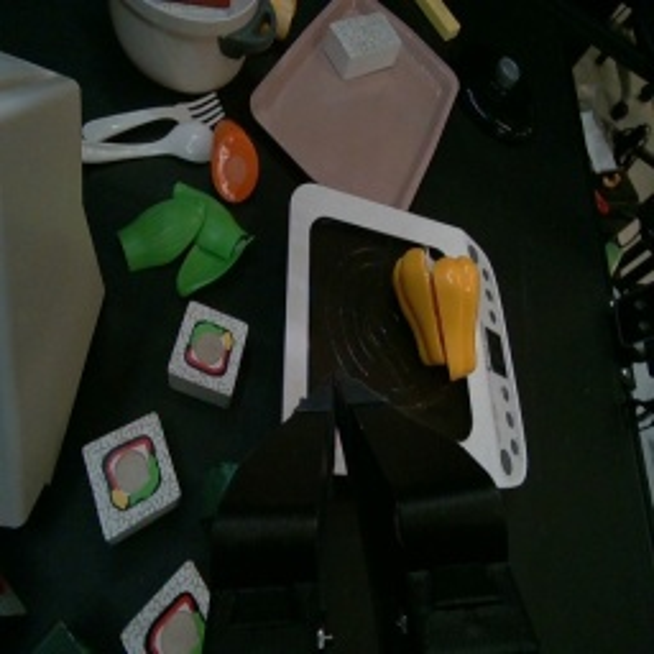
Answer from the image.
the point at x=496, y=545 depth - 7.1 cm
camera depth of the point at x=223, y=586 - 7.0 cm
the point at x=445, y=512 camera distance - 7.2 cm
direct distance the point at x=496, y=545–the point at x=223, y=586 - 4.9 cm
